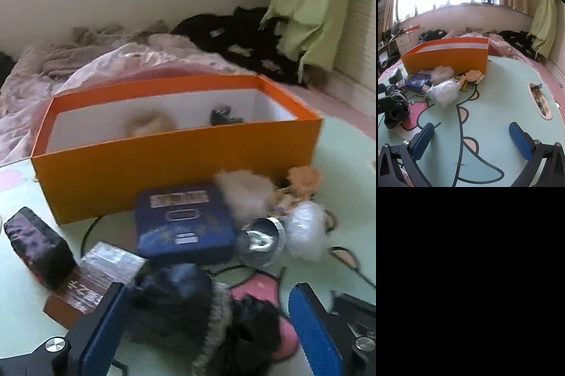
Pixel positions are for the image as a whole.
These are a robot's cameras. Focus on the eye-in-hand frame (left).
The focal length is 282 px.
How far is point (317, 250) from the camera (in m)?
0.179
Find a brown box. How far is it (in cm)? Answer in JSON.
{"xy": [93, 280], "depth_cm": 15.2}
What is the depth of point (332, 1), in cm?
73.7
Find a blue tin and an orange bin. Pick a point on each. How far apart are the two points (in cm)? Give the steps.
Blue tin: at (184, 225), depth ≈ 18.6 cm
Orange bin: at (173, 147), depth ≈ 19.3 cm
Difference in the image plane ≈ 5.5 cm
Depth difference = 19.3 - 18.6 = 0.7 cm
Straight-line distance = sqrt(difference in the image plane^2 + depth difference^2) = sqrt(5.5^2 + 0.7^2) = 5.5 cm
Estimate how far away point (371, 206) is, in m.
0.243
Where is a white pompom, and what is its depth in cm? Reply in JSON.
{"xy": [246, 193], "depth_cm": 20.3}
